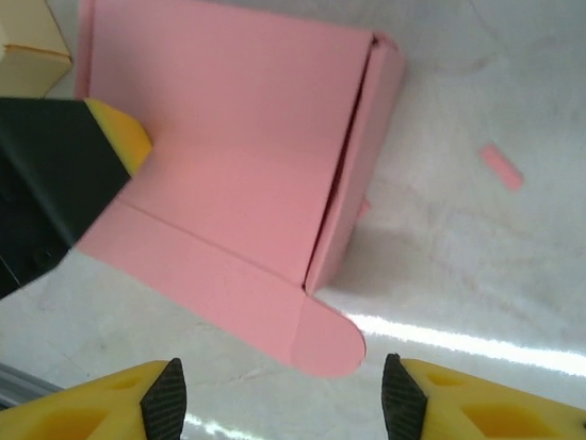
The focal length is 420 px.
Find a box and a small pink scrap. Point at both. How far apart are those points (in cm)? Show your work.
Box: at (239, 147), depth ≈ 17.8 cm
Small pink scrap: at (501, 167), depth ≈ 17.0 cm
Offset across the image ≈ 10.8 cm
Depth offset = 17.8 - 17.0 = 0.8 cm
Straight-line distance = √(offset across the image² + depth offset²) = √(10.8² + 0.8²) = 10.8 cm
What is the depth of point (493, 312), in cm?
18.2
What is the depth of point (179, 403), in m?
0.09
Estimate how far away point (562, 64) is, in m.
0.15
